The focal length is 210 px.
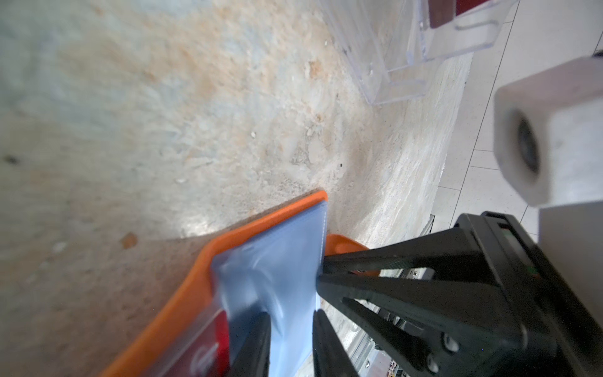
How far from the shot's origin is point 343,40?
0.316ft

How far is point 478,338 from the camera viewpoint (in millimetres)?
79

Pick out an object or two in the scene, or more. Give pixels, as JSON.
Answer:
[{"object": "clear acrylic rack", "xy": [391, 65]}]

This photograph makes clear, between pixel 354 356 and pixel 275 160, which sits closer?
pixel 275 160

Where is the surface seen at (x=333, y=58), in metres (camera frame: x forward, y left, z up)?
(0.098, -0.020, 0.062)

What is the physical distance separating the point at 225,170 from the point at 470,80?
0.652 meters

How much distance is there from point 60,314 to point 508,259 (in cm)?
15.8

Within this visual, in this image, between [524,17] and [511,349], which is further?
[524,17]

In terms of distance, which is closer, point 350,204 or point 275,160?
point 275,160

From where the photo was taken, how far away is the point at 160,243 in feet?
0.196

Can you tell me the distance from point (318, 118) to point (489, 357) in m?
0.114

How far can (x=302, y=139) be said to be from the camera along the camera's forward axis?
0.095 m

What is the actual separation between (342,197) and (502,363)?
96 mm

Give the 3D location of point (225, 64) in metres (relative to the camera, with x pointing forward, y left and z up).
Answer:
(0.061, 0.019, 0.037)

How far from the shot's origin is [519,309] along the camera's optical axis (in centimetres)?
7.7

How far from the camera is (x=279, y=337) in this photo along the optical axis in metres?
0.105

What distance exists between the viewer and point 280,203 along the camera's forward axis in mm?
94

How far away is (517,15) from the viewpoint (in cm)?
42.8
